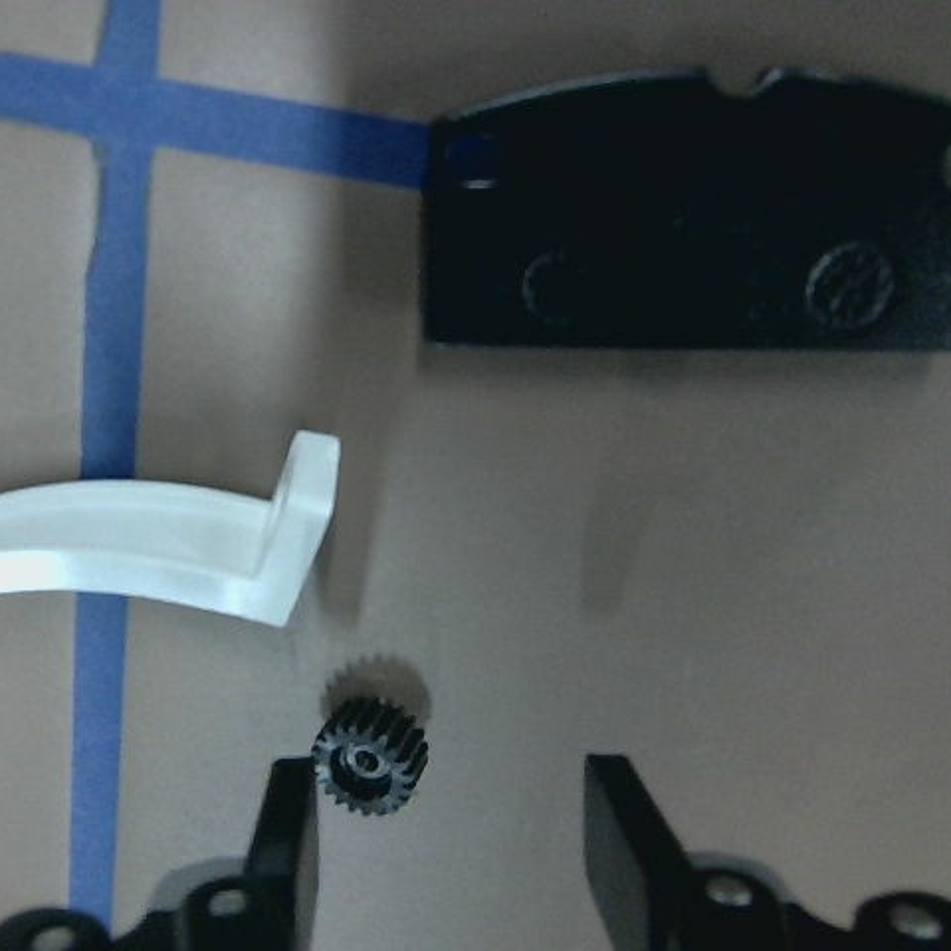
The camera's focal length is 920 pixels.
With the gripper opened to 5 cm, will the small black toothed gear fit between the fingers? (yes/no)
Answer:
Yes
